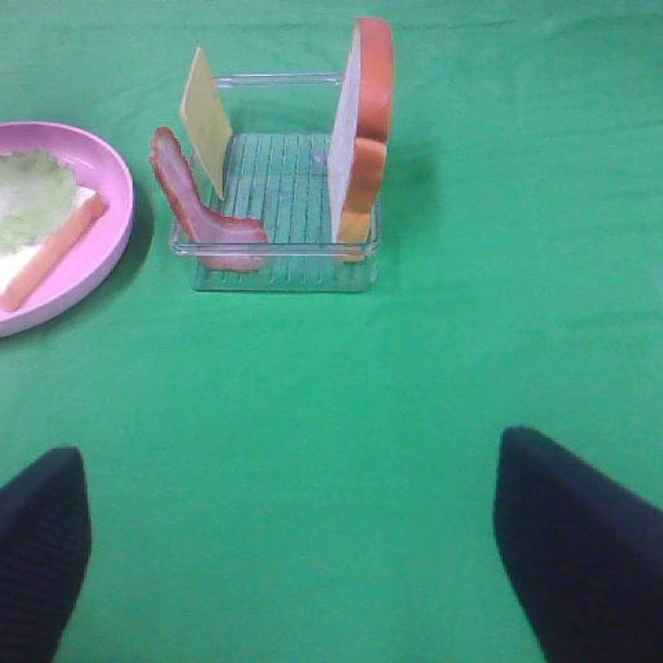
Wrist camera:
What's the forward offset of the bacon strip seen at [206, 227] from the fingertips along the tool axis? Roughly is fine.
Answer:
36 centimetres
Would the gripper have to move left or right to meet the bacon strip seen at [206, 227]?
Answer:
left
